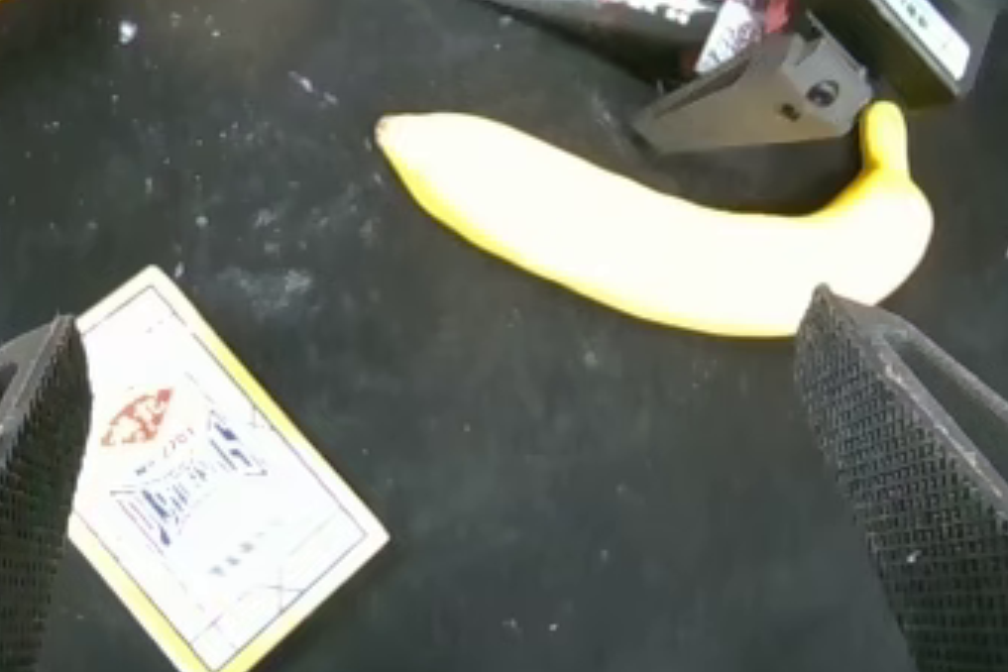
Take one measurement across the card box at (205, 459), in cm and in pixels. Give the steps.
True span ≈ 5.9 cm
Edges: (89, 560), (272, 403)
Span in the image = √((272 − 89)² + (560 − 403)²) = 241 px
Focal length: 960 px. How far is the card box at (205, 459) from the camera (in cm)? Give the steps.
Depth = focal length × true span ÷ span in the image = 960 × 5.9 ÷ 241 = 23.5 cm
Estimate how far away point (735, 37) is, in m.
0.297
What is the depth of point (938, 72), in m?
0.231
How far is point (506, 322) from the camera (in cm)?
29.0
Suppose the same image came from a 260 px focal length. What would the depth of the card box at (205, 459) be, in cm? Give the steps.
Depth = focal length × true span ÷ span in the image = 260 × 5.9 ÷ 241 = 6.4 cm
